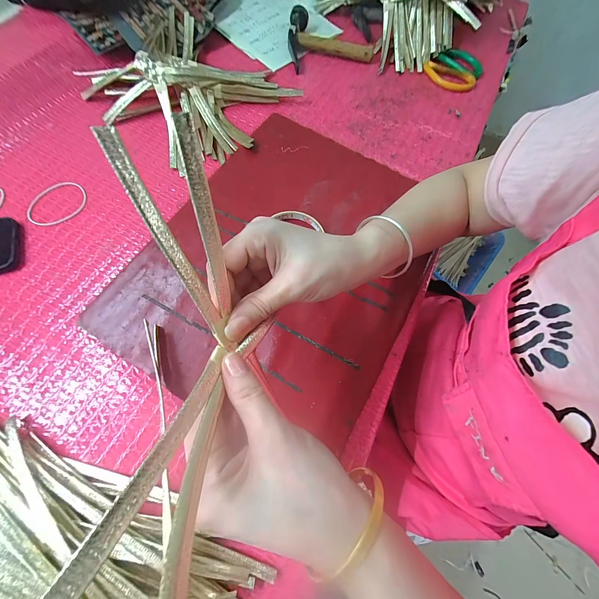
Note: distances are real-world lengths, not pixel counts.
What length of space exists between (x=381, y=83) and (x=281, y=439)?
589 mm

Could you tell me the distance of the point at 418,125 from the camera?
44.4cm

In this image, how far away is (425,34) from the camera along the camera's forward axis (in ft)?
1.56

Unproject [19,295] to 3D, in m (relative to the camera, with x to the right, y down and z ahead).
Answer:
(-0.321, -0.004, 0.315)

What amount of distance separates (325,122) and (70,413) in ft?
1.70

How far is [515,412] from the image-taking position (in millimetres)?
189

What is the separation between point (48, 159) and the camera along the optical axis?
391 mm

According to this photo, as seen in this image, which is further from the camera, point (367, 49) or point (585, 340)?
point (367, 49)

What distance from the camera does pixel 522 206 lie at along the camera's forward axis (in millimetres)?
228

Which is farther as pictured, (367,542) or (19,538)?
(19,538)

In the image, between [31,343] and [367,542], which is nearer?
[367,542]

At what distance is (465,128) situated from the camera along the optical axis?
44.9 cm

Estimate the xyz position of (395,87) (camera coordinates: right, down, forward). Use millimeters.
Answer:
(169, -372, 473)

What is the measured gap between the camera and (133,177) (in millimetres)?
126

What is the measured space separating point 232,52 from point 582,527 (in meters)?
0.77

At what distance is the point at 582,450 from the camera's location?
0.509ft

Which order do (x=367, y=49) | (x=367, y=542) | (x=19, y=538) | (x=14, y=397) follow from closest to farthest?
(x=367, y=542), (x=19, y=538), (x=14, y=397), (x=367, y=49)

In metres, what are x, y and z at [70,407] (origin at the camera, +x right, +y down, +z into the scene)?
(-0.235, 0.112, 0.279)

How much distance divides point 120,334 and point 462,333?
403 mm

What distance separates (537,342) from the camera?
194 millimetres

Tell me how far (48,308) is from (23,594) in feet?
0.82

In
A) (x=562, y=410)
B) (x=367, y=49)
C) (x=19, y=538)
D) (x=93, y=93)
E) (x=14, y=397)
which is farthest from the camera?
(x=367, y=49)

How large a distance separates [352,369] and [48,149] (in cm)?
52.4
